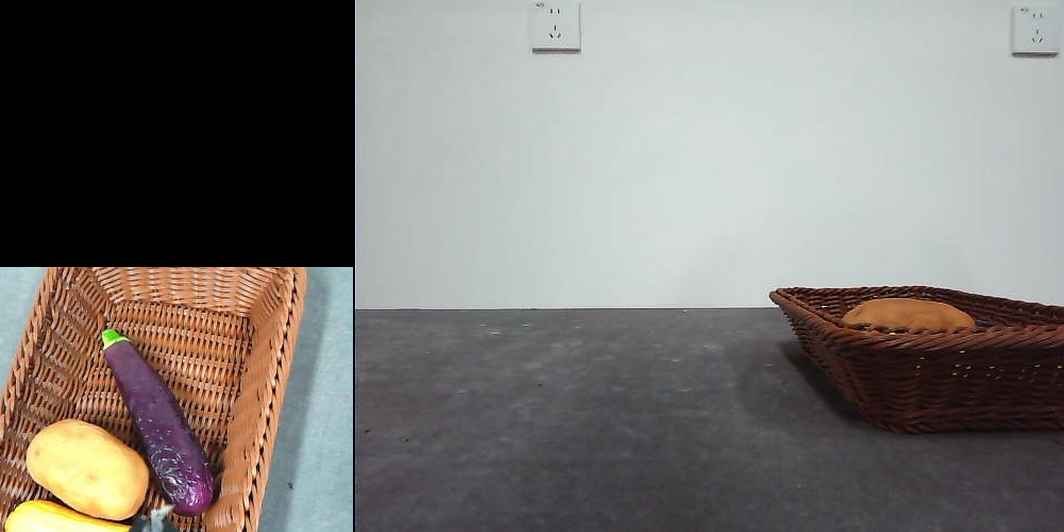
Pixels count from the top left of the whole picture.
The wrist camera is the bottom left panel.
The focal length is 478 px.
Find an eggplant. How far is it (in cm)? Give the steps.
Pixel: (161, 426)
Edge pixels: (136, 428), (180, 409)
Apparent size = √((180 - 136)² + (428 - 409)²) = 48 px
True size ≈ 3.4 cm
Distance from the camera = focal length · true size / apparent size = 478 · 3.4 / 48 = 33.9 cm
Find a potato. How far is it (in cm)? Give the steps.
Pixel: (87, 469)
Edge pixels: (36, 434), (140, 504)
Apparent size = √((140 - 36)² + (504 - 434)²) = 125 px
True size ≈ 8.6 cm
Distance from the camera = focal length · true size / apparent size = 478 · 8.6 / 125 = 32.9 cm
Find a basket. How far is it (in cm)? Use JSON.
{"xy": [262, 341], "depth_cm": 36.3}
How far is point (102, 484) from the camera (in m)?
0.31
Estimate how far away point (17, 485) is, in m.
0.35
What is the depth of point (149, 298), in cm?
40.8
